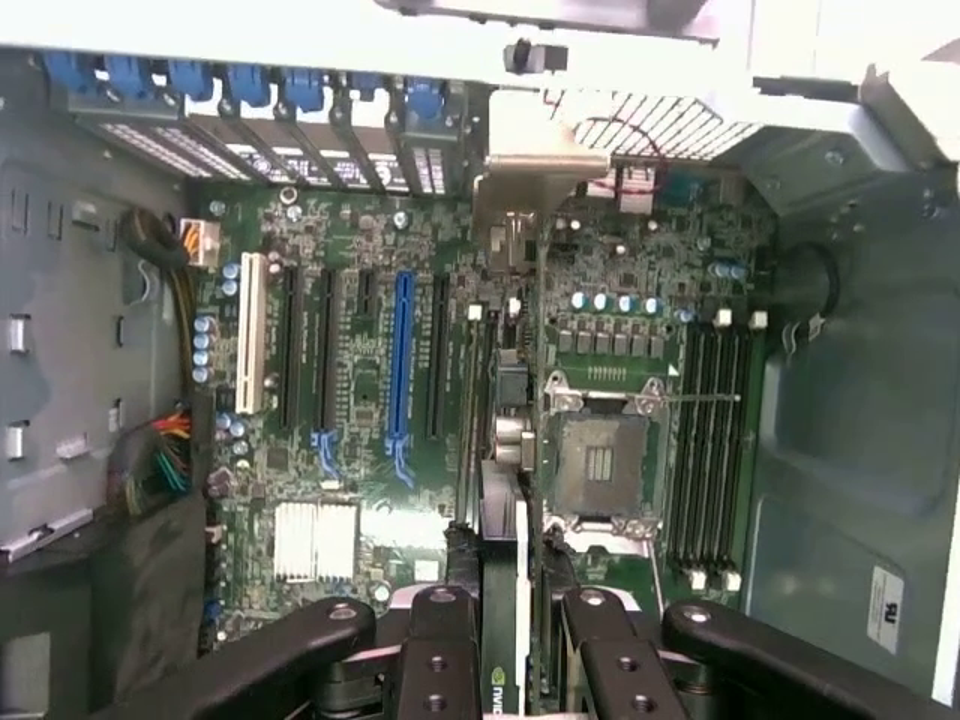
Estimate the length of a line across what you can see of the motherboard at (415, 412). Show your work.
Physical size ≈ 29.9 cm
Opposite edges: (218, 413), (749, 412)
Apparent size = √((749 - 218)² + (413 - 412)²) = 531 px
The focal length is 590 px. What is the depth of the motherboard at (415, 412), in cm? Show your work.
Distance from the camera = focal length × physical size / apparent size = 590 × 29.9 / 531 = 33.2 cm
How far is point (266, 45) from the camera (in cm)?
17.2
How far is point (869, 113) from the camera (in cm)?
19.6
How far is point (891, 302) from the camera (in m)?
0.235
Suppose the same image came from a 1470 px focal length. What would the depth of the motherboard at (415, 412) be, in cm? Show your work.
Distance from the camera = focal length × physical size / apparent size = 1470 × 29.9 / 531 = 82.8 cm
